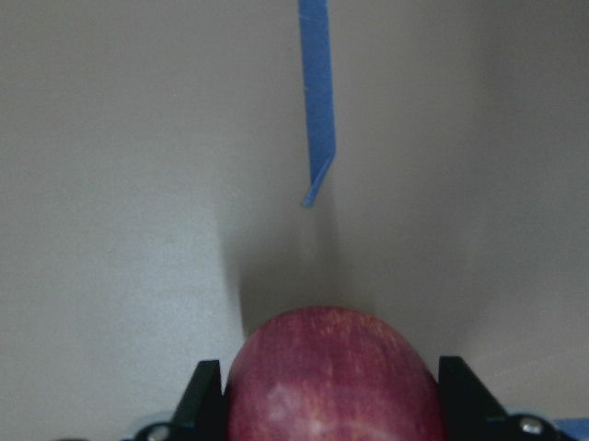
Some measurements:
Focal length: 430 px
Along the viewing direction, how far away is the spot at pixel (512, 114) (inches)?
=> 5.8
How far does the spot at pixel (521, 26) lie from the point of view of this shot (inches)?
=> 5.6
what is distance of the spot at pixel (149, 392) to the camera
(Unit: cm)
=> 17.5
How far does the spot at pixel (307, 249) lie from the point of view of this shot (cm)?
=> 16.1
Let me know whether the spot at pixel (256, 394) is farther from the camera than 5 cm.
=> yes
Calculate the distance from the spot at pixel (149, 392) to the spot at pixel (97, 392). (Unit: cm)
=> 2.2
